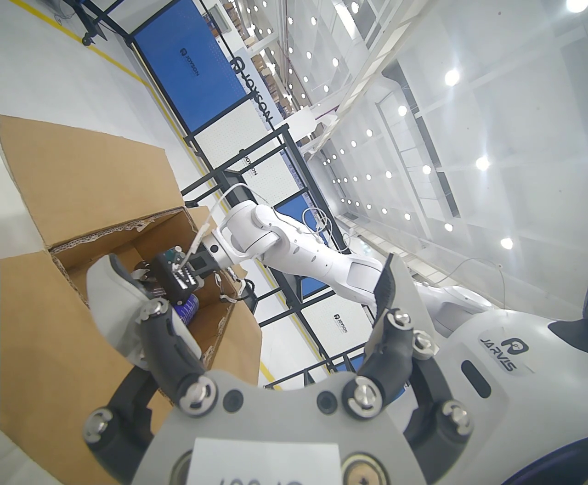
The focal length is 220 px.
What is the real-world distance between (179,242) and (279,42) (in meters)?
6.757

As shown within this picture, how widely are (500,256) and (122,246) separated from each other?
6.454 m

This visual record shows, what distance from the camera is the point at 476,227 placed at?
468.1 cm

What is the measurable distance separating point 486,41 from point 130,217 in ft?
17.742

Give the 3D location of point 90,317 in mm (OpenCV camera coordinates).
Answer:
(-168, 63, 185)

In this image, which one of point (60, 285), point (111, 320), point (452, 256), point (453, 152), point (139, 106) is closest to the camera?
point (111, 320)

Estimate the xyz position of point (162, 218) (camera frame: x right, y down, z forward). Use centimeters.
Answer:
(-22.6, -5.2, 41.4)

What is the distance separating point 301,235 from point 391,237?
7.281 metres

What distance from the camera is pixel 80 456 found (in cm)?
11.2

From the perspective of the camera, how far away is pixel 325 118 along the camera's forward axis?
5666mm

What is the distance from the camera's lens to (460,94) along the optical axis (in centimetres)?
371.6

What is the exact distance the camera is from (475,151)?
3.999 metres

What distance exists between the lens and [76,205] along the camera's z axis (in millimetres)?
218

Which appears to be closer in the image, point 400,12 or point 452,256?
point 400,12

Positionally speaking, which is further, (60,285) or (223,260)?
(223,260)

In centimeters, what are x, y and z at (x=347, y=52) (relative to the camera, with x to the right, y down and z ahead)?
(137.3, -398.7, 430.7)

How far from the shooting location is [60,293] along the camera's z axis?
0.168m

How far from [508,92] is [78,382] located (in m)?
5.456

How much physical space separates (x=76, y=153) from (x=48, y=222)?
92mm

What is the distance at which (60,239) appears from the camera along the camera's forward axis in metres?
0.193

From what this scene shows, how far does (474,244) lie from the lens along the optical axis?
4898 mm

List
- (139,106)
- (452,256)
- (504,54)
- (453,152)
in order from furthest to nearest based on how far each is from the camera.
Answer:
(452,256) > (453,152) > (504,54) > (139,106)

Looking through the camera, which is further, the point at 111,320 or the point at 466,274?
the point at 466,274
